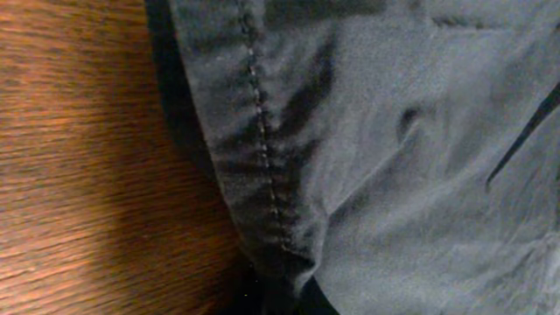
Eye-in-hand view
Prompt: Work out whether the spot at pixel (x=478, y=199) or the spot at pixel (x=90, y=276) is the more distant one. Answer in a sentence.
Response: Between the spot at pixel (x=478, y=199) and the spot at pixel (x=90, y=276), the object deeper in the scene is the spot at pixel (x=478, y=199).

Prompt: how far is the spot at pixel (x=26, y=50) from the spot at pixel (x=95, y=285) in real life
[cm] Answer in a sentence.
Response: Measured point to point, the spot at pixel (x=95, y=285) and the spot at pixel (x=26, y=50) are 5.7 cm apart.

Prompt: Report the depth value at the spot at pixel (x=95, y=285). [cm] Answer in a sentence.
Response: From the lens, the spot at pixel (x=95, y=285) is about 7.3 cm away.

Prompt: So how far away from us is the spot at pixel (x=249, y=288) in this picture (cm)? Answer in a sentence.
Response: The camera is separated from the spot at pixel (x=249, y=288) by 6.5 cm.

